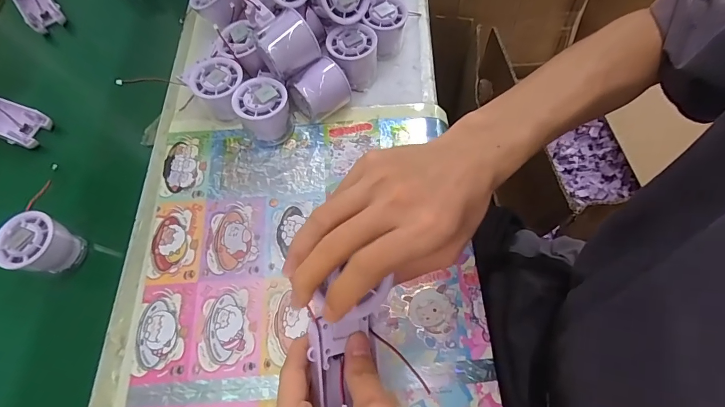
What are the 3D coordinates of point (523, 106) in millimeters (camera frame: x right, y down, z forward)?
(114, -69, 268)

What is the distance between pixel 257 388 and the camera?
0.345 meters

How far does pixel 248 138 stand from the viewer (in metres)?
0.450

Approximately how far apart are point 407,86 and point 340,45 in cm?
9.7

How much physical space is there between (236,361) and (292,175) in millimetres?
200

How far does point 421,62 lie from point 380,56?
0.177 feet

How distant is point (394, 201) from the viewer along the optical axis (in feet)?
0.695

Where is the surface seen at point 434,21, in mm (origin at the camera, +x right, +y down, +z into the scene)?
(149, -375, 780)

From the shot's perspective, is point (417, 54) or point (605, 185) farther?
point (605, 185)

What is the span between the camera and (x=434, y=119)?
454 millimetres

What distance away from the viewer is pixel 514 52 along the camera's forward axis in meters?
0.844

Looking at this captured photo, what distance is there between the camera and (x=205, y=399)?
0.342m

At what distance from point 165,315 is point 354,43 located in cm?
34.9

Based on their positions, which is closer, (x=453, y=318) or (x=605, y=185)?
(x=453, y=318)

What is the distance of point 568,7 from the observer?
29.52 inches

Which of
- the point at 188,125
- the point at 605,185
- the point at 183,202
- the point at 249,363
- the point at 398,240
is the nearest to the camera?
the point at 398,240

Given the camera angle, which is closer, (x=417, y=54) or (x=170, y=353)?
(x=170, y=353)

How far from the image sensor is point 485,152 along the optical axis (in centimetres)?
24.9

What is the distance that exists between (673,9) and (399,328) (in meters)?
0.339

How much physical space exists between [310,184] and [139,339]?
22.6cm

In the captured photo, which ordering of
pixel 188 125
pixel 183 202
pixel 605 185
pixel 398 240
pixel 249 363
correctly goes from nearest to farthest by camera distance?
pixel 398 240 → pixel 249 363 → pixel 183 202 → pixel 188 125 → pixel 605 185

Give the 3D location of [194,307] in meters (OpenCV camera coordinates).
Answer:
(-0.166, 0.102, 0.374)

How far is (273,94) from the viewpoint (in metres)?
0.403
